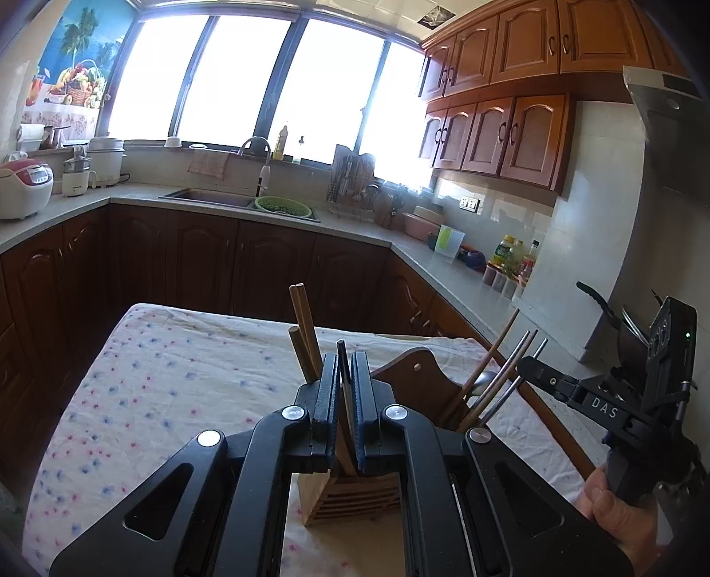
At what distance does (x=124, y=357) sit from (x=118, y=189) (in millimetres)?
1356

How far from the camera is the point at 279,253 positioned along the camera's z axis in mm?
1214

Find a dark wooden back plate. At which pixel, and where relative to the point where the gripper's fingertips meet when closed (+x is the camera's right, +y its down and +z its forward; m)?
(417,377), offset (0.061, 0.035, 0.076)

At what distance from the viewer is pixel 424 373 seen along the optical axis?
20.8 centimetres

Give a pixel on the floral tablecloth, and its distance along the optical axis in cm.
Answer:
(178, 382), 30.8 cm

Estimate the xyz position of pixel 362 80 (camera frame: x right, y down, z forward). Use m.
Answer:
(0.151, -1.500, 1.524)

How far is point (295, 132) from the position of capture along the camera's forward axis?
61.30 inches

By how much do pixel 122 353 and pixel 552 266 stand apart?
3.780 feet

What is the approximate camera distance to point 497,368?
55.2 cm

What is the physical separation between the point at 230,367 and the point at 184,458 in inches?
13.65

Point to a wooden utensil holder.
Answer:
(351, 493)

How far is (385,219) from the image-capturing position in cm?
163.3

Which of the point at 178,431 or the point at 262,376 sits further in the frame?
the point at 262,376

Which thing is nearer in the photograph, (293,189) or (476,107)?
(476,107)

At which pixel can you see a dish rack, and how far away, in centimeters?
(355, 187), 148.3 centimeters

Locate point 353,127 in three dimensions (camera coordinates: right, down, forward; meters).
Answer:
(0.086, -1.146, 1.675)

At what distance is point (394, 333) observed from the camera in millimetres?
1120

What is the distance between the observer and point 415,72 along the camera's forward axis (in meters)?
1.526

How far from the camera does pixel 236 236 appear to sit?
114.0cm

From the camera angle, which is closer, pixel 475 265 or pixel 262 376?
pixel 262 376

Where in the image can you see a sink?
(213,198)

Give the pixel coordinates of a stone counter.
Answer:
[448, 271]

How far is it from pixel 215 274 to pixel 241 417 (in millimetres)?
1039
